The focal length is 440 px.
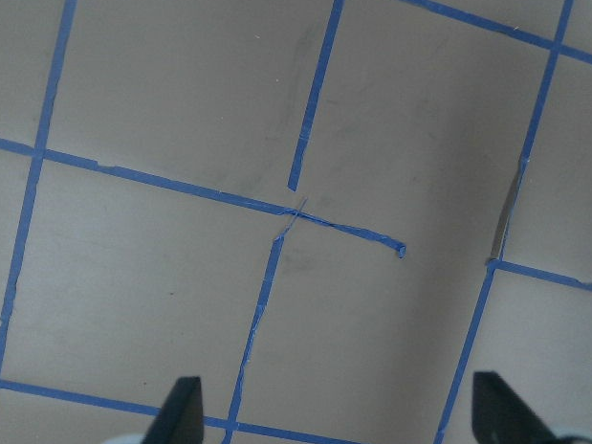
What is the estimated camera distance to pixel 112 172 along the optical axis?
17.26 inches

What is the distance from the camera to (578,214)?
19.39 inches

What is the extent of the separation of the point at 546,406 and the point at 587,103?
348mm

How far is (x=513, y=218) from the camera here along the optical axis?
48.5 centimetres

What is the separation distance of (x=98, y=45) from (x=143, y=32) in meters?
0.044

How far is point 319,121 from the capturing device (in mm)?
452

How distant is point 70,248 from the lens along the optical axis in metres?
0.443

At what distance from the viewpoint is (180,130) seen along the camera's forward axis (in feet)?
1.443

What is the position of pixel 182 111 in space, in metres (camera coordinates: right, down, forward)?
(-0.111, -0.108, 0.438)

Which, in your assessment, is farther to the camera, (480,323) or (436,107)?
(480,323)

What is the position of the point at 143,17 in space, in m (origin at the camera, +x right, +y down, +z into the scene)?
(-0.144, -0.193, 0.422)

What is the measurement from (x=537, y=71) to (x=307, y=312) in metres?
0.354

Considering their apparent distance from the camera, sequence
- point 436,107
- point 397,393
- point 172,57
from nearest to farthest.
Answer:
point 172,57 < point 436,107 < point 397,393

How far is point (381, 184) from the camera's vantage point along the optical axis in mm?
466

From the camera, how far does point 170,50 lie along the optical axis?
0.429 meters

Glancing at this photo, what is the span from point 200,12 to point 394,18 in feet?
0.628

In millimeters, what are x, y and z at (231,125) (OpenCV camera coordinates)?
(-64, -96, 444)

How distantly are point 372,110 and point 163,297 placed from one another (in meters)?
0.288

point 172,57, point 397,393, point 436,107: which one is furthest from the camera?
point 397,393

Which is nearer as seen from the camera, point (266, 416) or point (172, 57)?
point (172, 57)

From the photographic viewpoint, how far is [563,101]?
475 mm

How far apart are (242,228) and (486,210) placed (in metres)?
0.264
